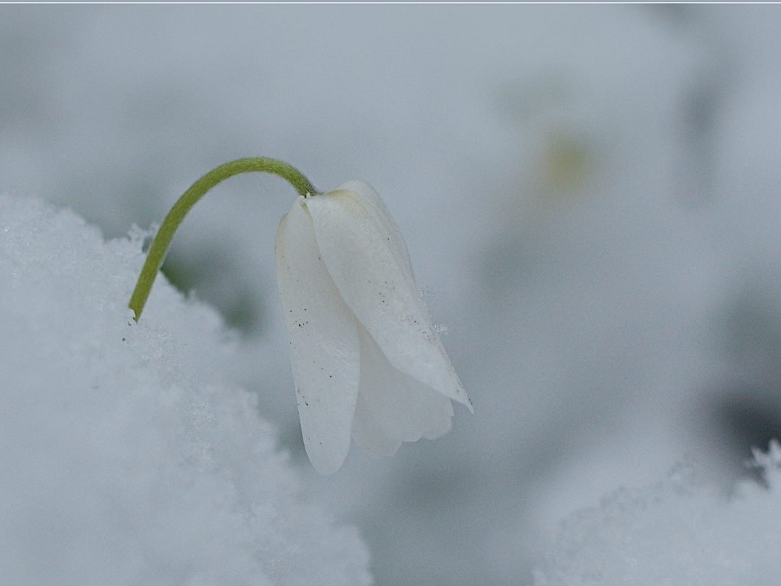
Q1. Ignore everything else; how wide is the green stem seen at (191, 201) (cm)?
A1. 0.1 cm

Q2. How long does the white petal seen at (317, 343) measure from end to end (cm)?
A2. 1.7 cm

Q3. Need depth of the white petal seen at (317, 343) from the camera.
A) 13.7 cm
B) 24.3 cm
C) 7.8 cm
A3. C

